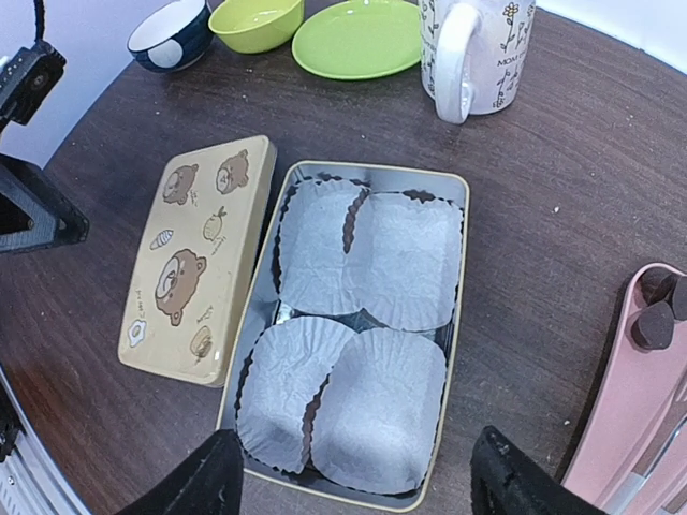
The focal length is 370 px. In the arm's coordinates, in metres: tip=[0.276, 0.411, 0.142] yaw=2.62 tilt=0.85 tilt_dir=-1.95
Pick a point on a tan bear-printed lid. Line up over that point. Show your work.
Tan bear-printed lid: at (201, 235)
Spot straight below the gripper: (388, 428)
Gap right in the picture: about -0.135 m
Gap up in the picture: about 0.137 m
Picture right, in the arm's axes = (cos(yaw), sin(yaw)) = (cos(2.62), sin(2.62)) = (-0.867, 0.498)
Picture up, in the arm's axes = (-sin(yaw), cos(yaw)) = (-0.498, -0.867)
Move = gap right * picture right + gap up * picture up = -0.135 * (-0.867, 0.498) + 0.137 * (-0.498, -0.867) = (0.049, -0.186) m
New position = tip + move = (0.276, 0.411) + (0.049, -0.186) = (0.325, 0.225) m
Distance to move = sqrt(0.049^2 + (-0.186)^2) = 0.192 m
Lined up to begin with (within 0.02 m)? 0.192 >= 0.02, so no
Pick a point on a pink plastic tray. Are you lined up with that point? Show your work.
Pink plastic tray: at (640, 380)
Spot straight below the gripper: (388, 428)
Gap right in the picture: about 0.175 m
Gap up in the picture: about 0.007 m
Picture right, in the arm's axes = (cos(yaw), sin(yaw)) = (cos(2.62), sin(2.62)) = (-0.867, 0.498)
Picture up, in the arm's axes = (-sin(yaw), cos(yaw)) = (-0.498, -0.867)
Move = gap right * picture right + gap up * picture up = 0.175 * (-0.867, 0.498) + 0.007 * (-0.498, -0.867) = (-0.155, 0.081) m
New position = tip + move = (0.276, 0.411) + (-0.155, 0.081) = (0.121, 0.492) m
Distance to move = sqrt((-0.155)^2 + 0.081^2) = 0.175 m
Lined up (within 0.02 m)? 0.175 >= 0.02, so no
